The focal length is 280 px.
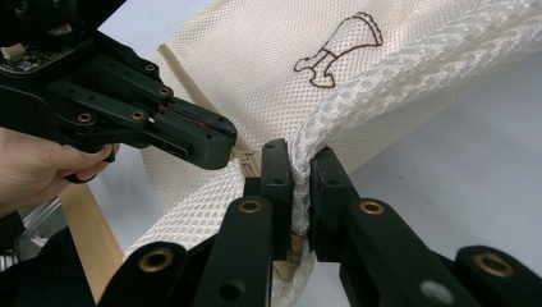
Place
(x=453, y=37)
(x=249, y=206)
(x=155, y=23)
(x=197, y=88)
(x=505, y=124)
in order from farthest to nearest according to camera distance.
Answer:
(x=155, y=23)
(x=197, y=88)
(x=505, y=124)
(x=453, y=37)
(x=249, y=206)

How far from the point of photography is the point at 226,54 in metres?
0.30

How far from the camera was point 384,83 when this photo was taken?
9.7 cm

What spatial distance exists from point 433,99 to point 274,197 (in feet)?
0.28

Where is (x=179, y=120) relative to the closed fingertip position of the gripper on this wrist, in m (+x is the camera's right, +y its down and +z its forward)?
(-0.057, -0.024, 0.035)

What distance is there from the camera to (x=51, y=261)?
35.4 centimetres

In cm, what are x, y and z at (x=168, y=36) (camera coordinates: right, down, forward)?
(-13.3, -15.2, 35.9)

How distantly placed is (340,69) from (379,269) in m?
0.20

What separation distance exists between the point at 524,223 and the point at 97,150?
23.4 cm

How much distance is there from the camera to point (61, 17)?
15.1 cm

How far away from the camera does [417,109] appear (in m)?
0.12

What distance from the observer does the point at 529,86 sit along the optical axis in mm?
177

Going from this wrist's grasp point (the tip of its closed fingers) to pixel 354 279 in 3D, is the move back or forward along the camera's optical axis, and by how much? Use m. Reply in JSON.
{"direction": "back", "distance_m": 0.044}

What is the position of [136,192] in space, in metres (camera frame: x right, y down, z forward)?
(-0.130, 0.038, 0.268)

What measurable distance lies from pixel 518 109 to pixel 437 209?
0.08 meters

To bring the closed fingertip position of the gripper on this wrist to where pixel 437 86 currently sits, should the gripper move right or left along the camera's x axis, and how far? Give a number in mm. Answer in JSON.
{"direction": "right", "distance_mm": 54}

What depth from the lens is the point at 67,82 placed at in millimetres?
142

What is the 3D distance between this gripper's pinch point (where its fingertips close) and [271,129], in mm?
115

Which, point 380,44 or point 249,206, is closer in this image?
point 249,206

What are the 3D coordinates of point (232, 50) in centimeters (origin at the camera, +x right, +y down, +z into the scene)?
(-4.1, -10.9, 29.5)

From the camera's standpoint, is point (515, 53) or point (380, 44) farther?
point (380, 44)

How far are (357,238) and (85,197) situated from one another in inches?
12.44

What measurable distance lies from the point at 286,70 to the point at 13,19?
18.0cm

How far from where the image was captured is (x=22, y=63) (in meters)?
0.14

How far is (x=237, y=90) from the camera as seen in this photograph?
0.27 m

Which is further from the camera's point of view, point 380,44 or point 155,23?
point 155,23

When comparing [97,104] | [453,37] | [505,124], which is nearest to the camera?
[453,37]
